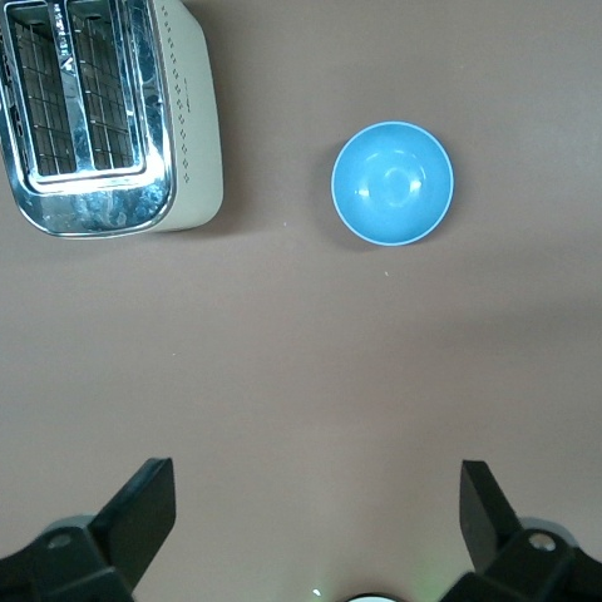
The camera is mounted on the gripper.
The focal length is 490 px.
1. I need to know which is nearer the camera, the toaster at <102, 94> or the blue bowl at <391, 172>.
The toaster, it seems.
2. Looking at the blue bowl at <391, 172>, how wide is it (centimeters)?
Around 13.8 cm, I'd say.
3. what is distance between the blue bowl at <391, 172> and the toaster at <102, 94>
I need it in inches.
The distance is about 12.2 in.
